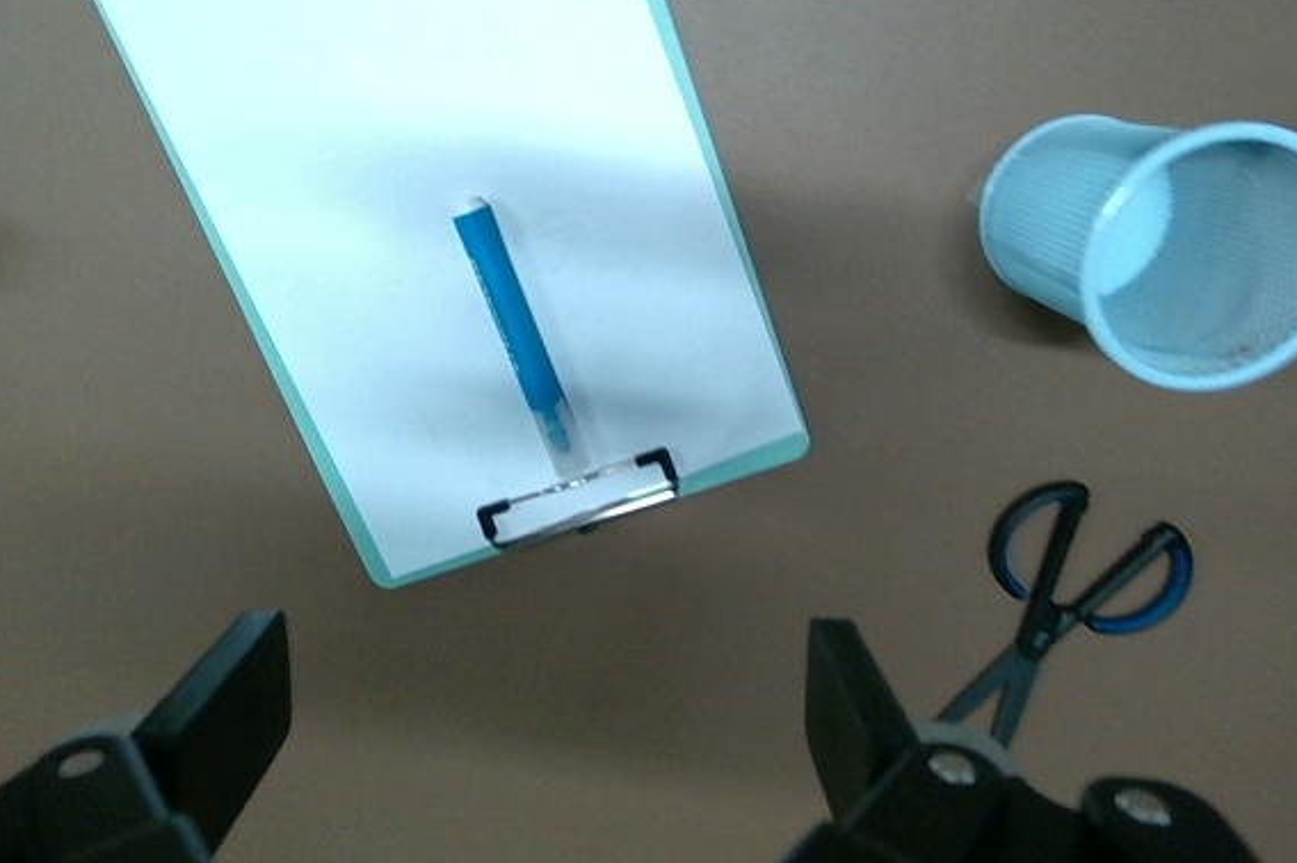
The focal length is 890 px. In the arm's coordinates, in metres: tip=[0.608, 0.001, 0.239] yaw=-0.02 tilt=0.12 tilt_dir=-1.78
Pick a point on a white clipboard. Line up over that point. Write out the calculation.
White clipboard: at (409, 28)
Going straight down, the gripper lands at: (596, 330)
Gap right in the image ~ -0.076 m
Gap up in the image ~ 0.131 m
Image right, in the arm's axes = (cos(yaw), sin(yaw)) = (cos(-0.02), sin(-0.02)) = (1.000, -0.020)
Image up, in the arm's axes = (-sin(yaw), cos(yaw)) = (0.020, 1.000)
Move = gap right * image right + gap up * image up = -0.076 * (1.000, -0.020) + 0.131 * (0.020, 1.000) = (-0.073, 0.133) m
Goal = tip + move = (0.608, 0.001) + (-0.073, 0.133) = (0.535, 0.134) m
Length of the move = sqrt((-0.073)**2 + 0.133**2) = 0.152 m
Lined up before moving (within 0.02 m)? 0.152 >= 0.02, so no
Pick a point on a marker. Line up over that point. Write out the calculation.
Marker: at (476, 224)
Going straight down, the gripper lands at: (596, 330)
Gap right in the image ~ -0.050 m
Gap up in the image ~ 0.049 m
Image right, in the arm's axes = (cos(yaw), sin(yaw)) = (cos(-0.02), sin(-0.02)) = (1.000, -0.020)
Image up, in the arm's axes = (-sin(yaw), cos(yaw)) = (0.020, 1.000)
Move = gap right * image right + gap up * image up = -0.050 * (1.000, -0.020) + 0.049 * (0.020, 1.000) = (-0.049, 0.050) m
Goal = tip + move = (0.608, 0.001) + (-0.049, 0.050) = (0.559, 0.051) m
Length of the move = sqrt((-0.049)**2 + 0.050**2) = 0.070 m
Lined up before moving (within 0.02 m)? 0.070 >= 0.02, so no
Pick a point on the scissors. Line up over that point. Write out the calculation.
Scissors: at (1049, 617)
Going straight down, the gripper lands at: (596, 330)
Gap right in the image ~ 0.217 m
Gap up in the image ~ -0.145 m
Image right, in the arm's axes = (cos(yaw), sin(yaw)) = (cos(-0.02), sin(-0.02)) = (1.000, -0.020)
Image up, in the arm's axes = (-sin(yaw), cos(yaw)) = (0.020, 1.000)
Move = gap right * image right + gap up * image up = 0.217 * (1.000, -0.020) + (-0.145) * (0.020, 1.000) = (0.214, -0.149) m
Goal = tip + move = (0.608, 0.001) + (0.214, -0.149) = (0.822, -0.148) m
Length of the move = sqrt(0.214**2 + (-0.149)**2) = 0.261 m
Lined up before moving (within 0.02 m)? 0.261 >= 0.02, so no
